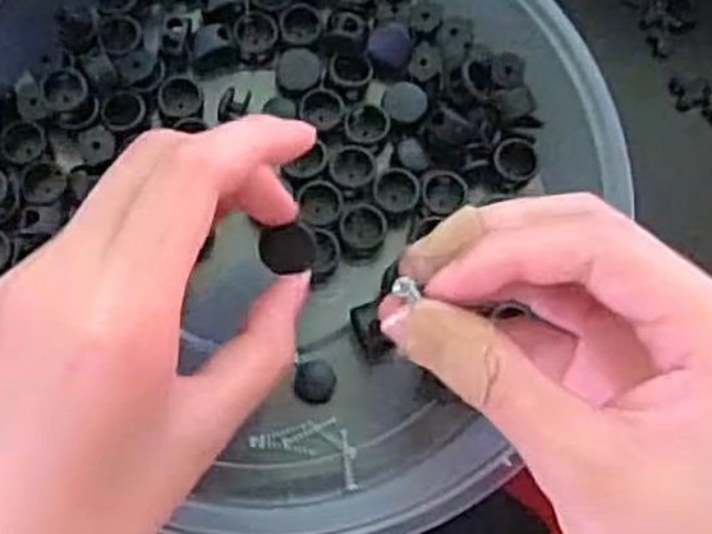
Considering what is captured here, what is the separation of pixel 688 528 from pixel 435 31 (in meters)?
0.20

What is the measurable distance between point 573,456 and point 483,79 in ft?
0.50

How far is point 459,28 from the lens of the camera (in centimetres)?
33.3

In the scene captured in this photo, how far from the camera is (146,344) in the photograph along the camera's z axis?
19.5 centimetres

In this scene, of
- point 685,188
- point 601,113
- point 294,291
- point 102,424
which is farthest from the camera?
point 685,188

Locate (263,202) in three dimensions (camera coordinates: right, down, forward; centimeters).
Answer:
(-2.6, -1.8, 24.3)

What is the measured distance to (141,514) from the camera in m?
0.21

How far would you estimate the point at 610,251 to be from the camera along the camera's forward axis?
0.21 m

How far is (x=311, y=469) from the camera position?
291 mm

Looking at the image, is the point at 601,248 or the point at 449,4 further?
the point at 449,4

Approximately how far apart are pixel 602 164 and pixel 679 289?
104 millimetres

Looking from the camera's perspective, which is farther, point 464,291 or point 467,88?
point 467,88

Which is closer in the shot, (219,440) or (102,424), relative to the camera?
(102,424)

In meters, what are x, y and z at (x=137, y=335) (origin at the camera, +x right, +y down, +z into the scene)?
(-0.049, 0.015, 0.193)

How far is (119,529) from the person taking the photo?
0.21 m

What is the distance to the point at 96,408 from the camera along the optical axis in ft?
0.63

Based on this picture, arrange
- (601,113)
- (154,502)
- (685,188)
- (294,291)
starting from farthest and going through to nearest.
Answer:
1. (685,188)
2. (601,113)
3. (294,291)
4. (154,502)

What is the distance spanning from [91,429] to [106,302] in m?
0.03

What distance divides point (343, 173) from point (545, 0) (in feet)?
0.30

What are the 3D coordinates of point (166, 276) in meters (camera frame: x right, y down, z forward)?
(-0.043, 0.002, 0.196)

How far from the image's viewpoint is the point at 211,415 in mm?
226

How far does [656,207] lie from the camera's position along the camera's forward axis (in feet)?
1.36

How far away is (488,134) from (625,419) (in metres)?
0.14
